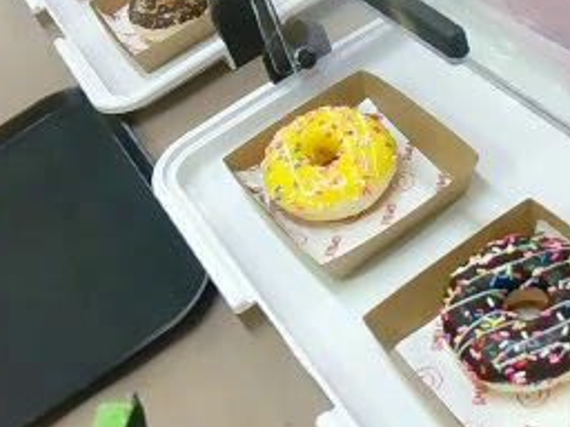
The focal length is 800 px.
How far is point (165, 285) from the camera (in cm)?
55.7
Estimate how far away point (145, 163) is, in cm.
64.3
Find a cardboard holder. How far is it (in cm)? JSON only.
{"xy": [446, 150], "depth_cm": 54.2}
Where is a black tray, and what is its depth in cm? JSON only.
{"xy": [34, 265], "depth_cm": 61.1}
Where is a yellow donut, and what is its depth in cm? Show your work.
Location: (332, 159)
Opposite edges: (263, 164), (395, 164)
Size in the image = 395 - 263 = 132 px
True size ≈ 9.2 cm
Distance from the camera = focal length * true size / size in the image = 800 * 9.2 / 132 = 55.8 cm
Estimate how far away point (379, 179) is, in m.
0.53
